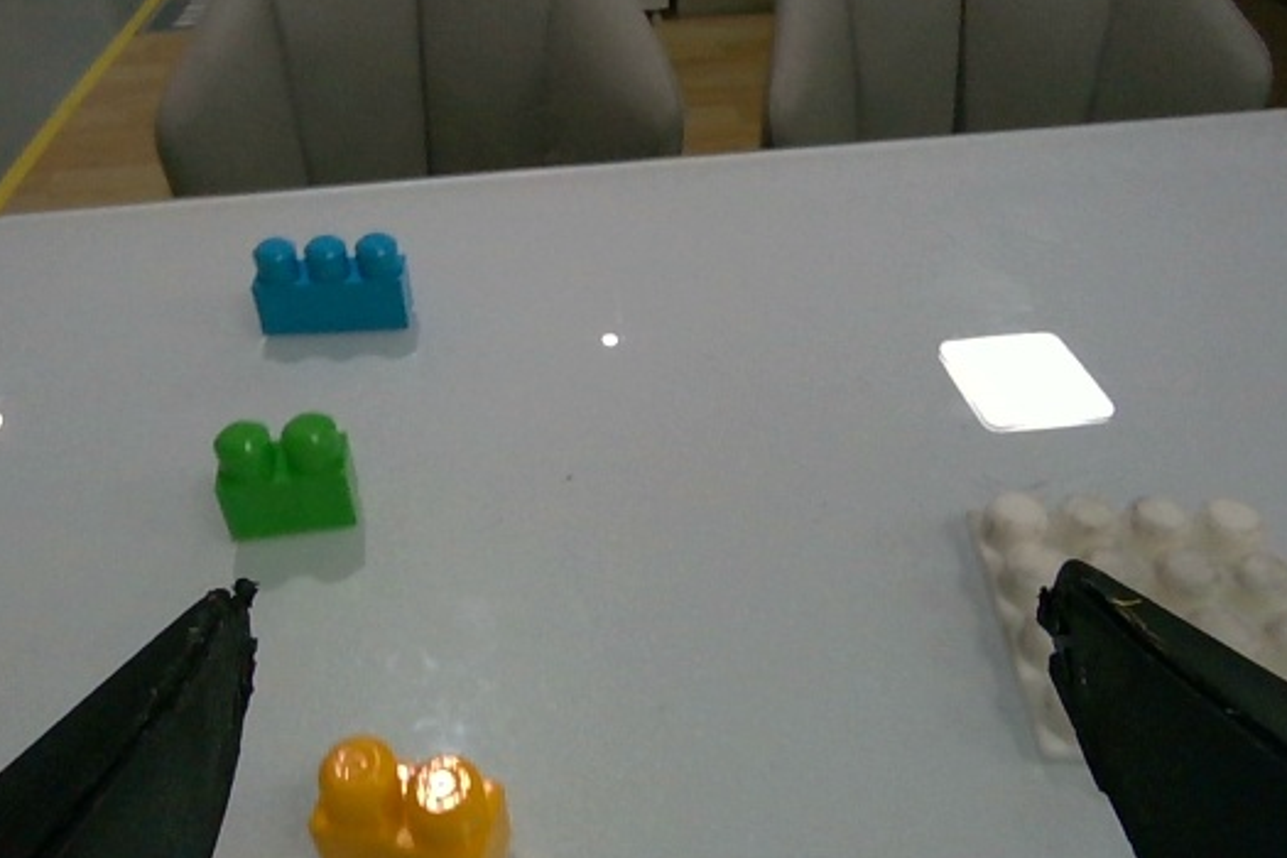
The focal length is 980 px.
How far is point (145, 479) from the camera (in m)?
0.534
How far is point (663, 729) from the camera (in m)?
0.403
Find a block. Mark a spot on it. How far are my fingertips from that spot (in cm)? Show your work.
Where the fingertips would meet: pixel (620, 574), depth ≈ 10.2 cm
Block: pixel (422, 832), depth ≈ 32.3 cm
Ahead = object depth - fingertip depth = 32.3 - 10.2 = 22.1 cm
Right of the fingertips ≈ -4.6 cm
Down from the fingertips ≈ 13.3 cm
Distance = √(ahead² + right² + down²) = √(22.1² + (-4.6)² + 13.3²) = 26.2 cm
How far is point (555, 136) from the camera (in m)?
0.954
